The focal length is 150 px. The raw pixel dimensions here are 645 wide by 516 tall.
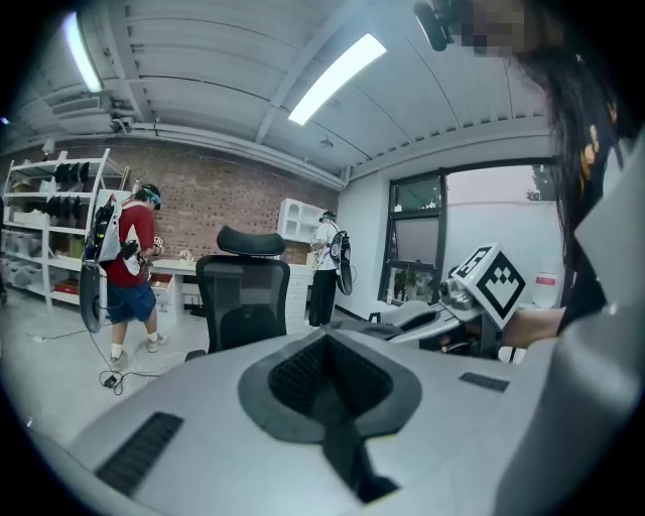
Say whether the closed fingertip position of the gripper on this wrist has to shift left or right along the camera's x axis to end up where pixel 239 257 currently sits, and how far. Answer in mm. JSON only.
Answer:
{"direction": "left", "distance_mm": 457}

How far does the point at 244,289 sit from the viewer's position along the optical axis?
750 millimetres

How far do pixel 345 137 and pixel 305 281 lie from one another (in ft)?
7.278

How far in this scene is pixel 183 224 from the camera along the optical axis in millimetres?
1690

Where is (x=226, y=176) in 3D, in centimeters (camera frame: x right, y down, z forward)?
(-145.6, -119.1, 193.9)

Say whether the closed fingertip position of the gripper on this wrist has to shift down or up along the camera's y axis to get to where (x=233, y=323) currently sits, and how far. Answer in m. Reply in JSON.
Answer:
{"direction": "down", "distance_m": 0.289}

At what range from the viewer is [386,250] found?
95.98 inches

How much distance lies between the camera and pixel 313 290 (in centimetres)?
195.7

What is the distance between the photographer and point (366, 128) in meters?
1.653

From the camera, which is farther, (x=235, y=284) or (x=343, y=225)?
(x=343, y=225)

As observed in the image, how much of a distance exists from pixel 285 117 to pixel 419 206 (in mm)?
2320

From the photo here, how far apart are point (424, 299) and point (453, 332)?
2307mm

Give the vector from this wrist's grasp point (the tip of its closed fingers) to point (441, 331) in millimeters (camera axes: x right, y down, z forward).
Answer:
(118, 27, 16)

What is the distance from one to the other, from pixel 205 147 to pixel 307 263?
256.8 cm

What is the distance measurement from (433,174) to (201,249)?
11.846 ft

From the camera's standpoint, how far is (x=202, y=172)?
5.669 feet

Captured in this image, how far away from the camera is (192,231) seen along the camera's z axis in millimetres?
1778

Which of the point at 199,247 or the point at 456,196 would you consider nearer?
the point at 456,196

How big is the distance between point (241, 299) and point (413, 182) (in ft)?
9.124

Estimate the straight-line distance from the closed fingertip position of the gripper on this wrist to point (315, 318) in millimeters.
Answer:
1988

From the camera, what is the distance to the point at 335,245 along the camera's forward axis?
1.885 m

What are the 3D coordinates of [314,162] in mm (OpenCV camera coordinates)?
(-140, -1793, 2683)

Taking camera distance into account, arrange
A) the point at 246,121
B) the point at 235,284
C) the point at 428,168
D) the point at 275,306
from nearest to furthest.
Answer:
1. the point at 235,284
2. the point at 275,306
3. the point at 246,121
4. the point at 428,168

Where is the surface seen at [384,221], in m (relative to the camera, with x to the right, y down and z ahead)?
(1.032, -0.563, 2.387)

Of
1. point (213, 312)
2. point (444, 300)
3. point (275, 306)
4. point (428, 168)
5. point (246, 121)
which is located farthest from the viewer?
point (428, 168)

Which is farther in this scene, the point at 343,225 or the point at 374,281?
the point at 343,225

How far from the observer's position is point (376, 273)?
7.827ft
